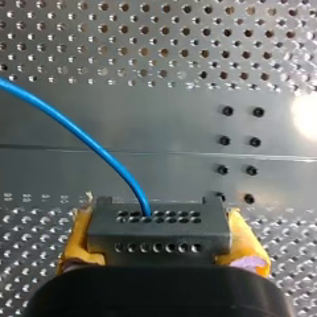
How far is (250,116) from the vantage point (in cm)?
40.3

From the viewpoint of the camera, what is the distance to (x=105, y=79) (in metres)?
0.399

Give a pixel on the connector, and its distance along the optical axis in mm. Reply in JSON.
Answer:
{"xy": [160, 229], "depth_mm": 113}

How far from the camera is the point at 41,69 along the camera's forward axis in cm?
40.2

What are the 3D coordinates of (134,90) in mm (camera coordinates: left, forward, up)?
(25, 401, 68)

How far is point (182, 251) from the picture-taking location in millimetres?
112

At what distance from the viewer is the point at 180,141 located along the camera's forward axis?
1.344ft

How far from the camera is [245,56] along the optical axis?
39.6cm

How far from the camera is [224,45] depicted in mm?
391

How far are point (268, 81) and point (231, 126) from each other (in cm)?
5.6

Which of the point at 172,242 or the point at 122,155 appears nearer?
the point at 172,242

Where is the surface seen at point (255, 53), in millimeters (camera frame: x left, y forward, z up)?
(-94, 392, 102)

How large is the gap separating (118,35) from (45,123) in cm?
11.5

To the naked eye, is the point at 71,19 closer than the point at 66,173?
Yes

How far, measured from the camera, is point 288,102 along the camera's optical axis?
40.0cm

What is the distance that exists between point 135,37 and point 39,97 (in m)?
0.114

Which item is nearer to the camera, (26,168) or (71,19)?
(71,19)

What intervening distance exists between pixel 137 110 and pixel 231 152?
10.6 centimetres
